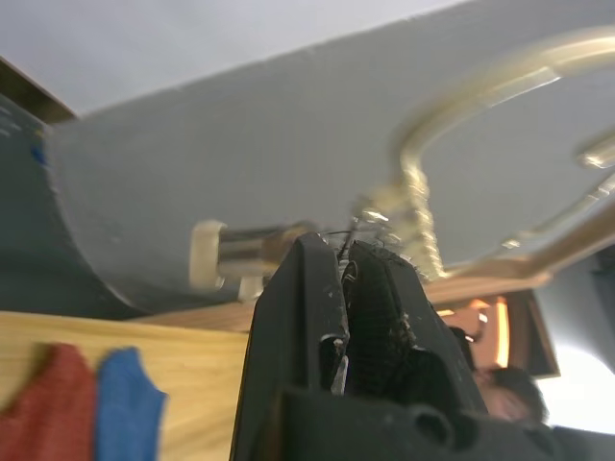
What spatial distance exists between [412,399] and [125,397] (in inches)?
12.79

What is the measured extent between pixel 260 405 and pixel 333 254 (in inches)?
1.34

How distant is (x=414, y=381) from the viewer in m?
0.065

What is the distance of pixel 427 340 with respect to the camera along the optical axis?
0.065 m

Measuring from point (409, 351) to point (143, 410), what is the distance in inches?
13.22

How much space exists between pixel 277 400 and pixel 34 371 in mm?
296

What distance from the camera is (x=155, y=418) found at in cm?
33.3

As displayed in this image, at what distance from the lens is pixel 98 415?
286mm

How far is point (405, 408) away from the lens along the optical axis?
0.053 metres

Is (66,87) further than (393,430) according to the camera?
Yes

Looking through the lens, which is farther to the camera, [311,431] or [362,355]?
[362,355]

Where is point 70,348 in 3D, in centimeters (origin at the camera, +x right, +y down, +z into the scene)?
(-18.7, 9.4, 29.4)

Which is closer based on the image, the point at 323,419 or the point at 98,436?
the point at 323,419

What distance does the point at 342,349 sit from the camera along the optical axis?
6.4 cm

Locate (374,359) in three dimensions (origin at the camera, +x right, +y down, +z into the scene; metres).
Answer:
(0.012, 0.024, 0.070)

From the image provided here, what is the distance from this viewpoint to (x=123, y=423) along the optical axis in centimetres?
30.1

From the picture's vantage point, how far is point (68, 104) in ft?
3.080

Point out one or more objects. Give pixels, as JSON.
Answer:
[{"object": "small grey metal clip", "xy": [345, 252]}]
